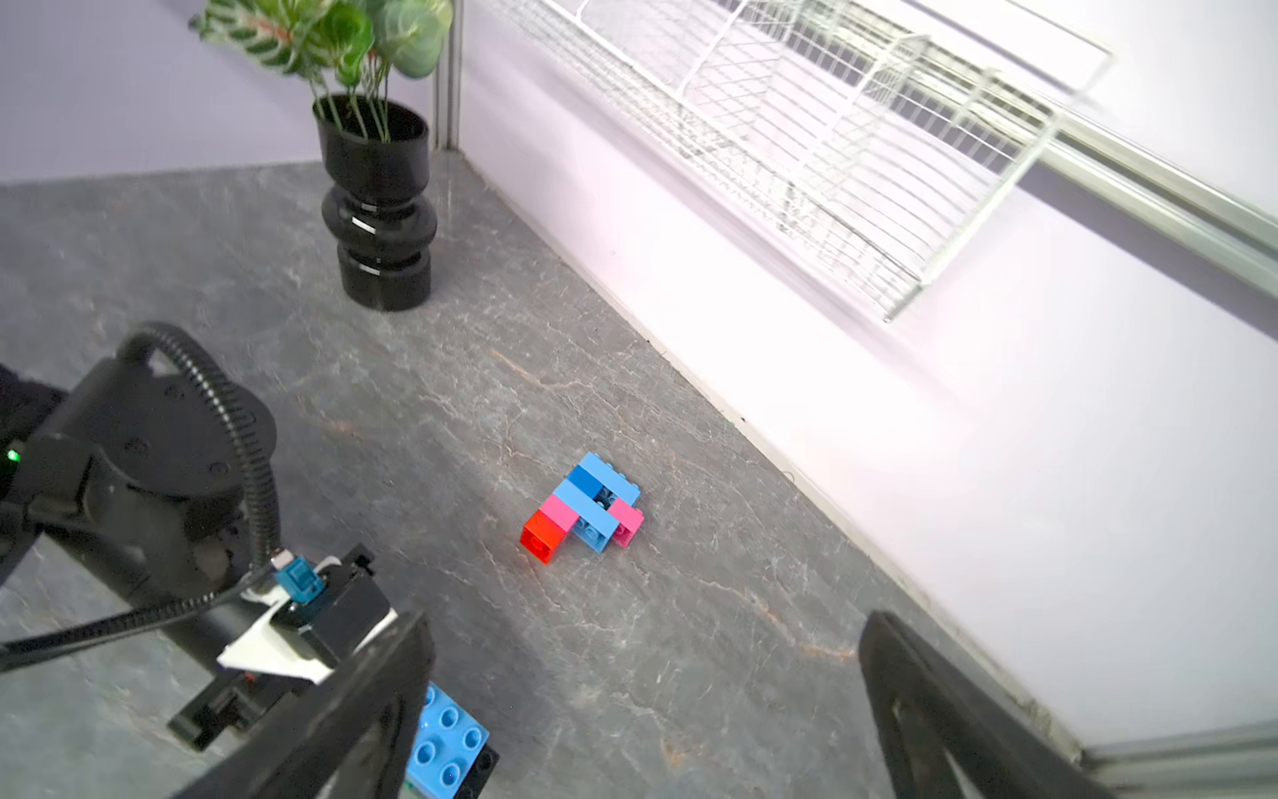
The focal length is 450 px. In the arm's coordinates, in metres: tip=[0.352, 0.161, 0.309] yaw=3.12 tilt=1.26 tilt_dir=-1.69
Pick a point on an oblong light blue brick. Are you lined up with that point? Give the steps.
Oblong light blue brick: pixel (441, 748)
Spot straight below the gripper: (499, 792)
Offset right in the image ~ -0.040 m
Offset up in the image ~ 0.006 m
Image right, in the arm's axes = (cos(yaw), sin(yaw)) = (cos(3.12), sin(3.12)) = (-1.000, 0.022)
Image up, in the arm's axes = (-sin(yaw), cos(yaw)) = (-0.022, -1.000)
Move = offset right * image right + offset up * image up = -0.040 * (-1.000, 0.022) + 0.006 * (-0.022, -1.000) = (0.040, -0.007) m
New position = tip + move = (0.352, 0.161) + (0.040, -0.007) = (0.392, 0.154) m
Distance to move = sqrt(0.040**2 + (-0.007)**2) = 0.041 m
Lined up (within 0.02 m)? 0.041 >= 0.02, so no
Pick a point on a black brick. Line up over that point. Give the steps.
Black brick: pixel (484, 768)
Spot straight below the gripper: (499, 792)
Offset right in the image ~ -0.017 m
Offset up in the image ~ 0.002 m
Image right, in the arm's axes = (cos(yaw), sin(yaw)) = (cos(3.12), sin(3.12)) = (-1.000, 0.022)
Image up, in the arm's axes = (-sin(yaw), cos(yaw)) = (-0.022, -1.000)
Move = offset right * image right + offset up * image up = -0.017 * (-1.000, 0.022) + 0.002 * (-0.022, -1.000) = (0.017, -0.002) m
New position = tip + move = (0.352, 0.161) + (0.017, -0.002) = (0.369, 0.159) m
Distance to move = sqrt(0.017**2 + (-0.002)**2) = 0.017 m
Lined up already (within 0.02 m)? 0.017 < 0.02, so yes
